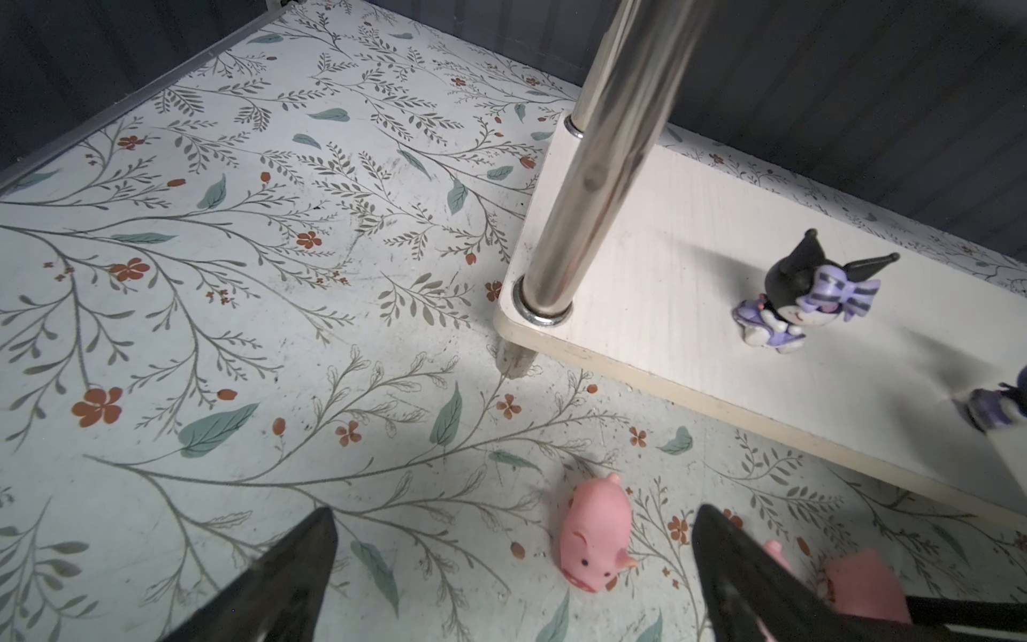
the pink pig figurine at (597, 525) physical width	3.4 cm
